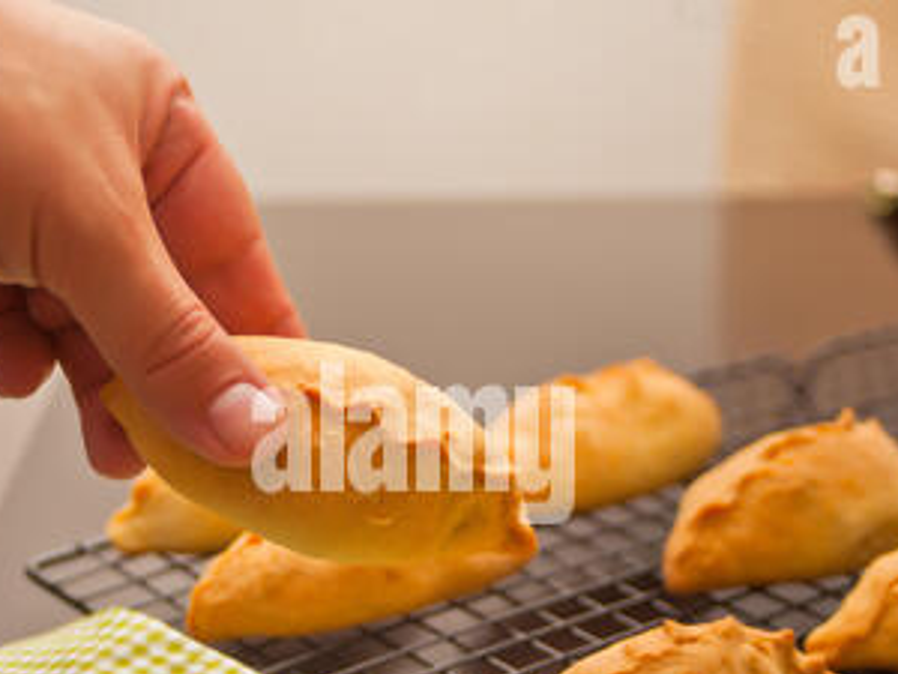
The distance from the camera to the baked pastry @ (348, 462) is 59.1 centimetres.
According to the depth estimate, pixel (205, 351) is 57.5 centimetres from the camera.
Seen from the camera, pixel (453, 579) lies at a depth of 72.7 centimetres.
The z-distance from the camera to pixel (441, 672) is 68.0 centimetres.
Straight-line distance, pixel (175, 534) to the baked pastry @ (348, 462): 18.4 centimetres.
